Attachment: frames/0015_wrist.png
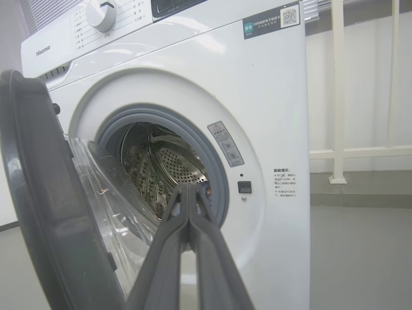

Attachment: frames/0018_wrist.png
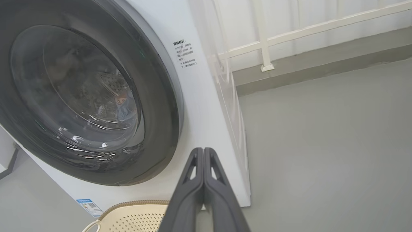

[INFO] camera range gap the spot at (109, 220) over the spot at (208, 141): 0.101 m
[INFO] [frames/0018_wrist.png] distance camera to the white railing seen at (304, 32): 0.976 m
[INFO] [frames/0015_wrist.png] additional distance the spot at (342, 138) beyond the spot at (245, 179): 0.594 m
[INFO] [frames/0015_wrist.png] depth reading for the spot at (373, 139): 0.951 m
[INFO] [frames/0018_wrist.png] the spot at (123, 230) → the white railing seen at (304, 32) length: 1.110 m
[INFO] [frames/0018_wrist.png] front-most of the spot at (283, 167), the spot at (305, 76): the spot at (283, 167)
